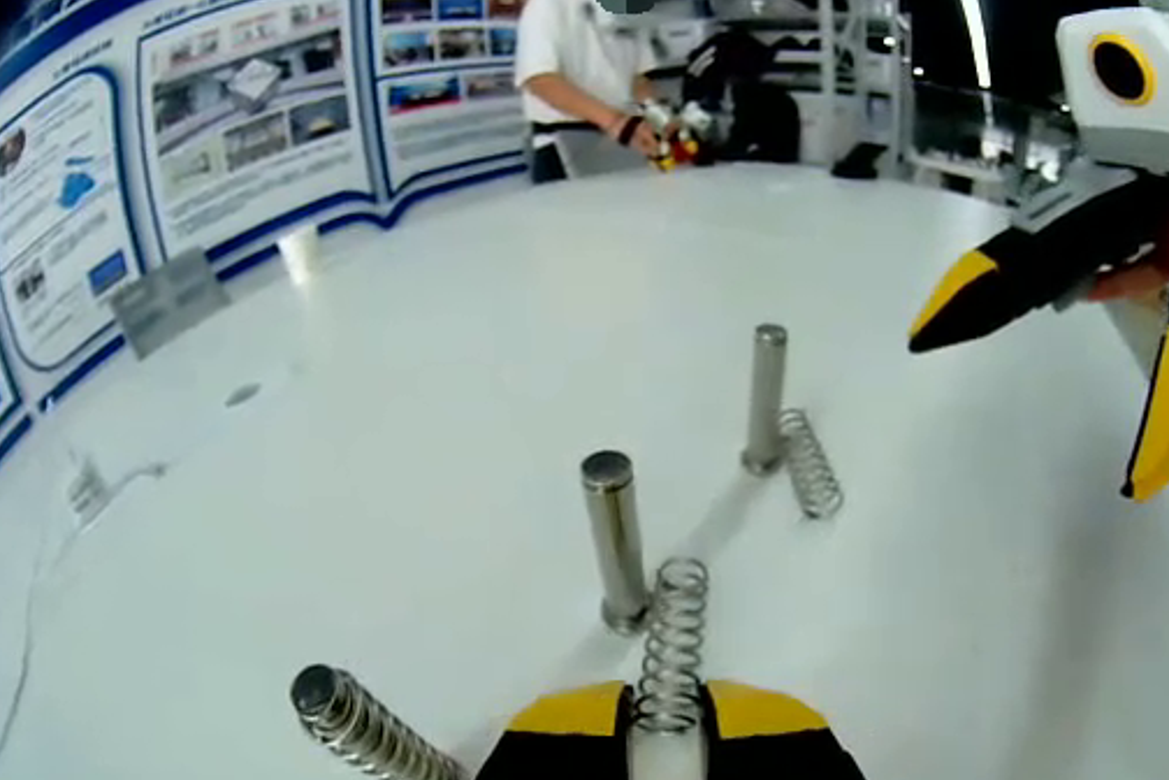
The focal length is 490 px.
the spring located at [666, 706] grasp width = 1.5 cm
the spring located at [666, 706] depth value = 11.1 cm
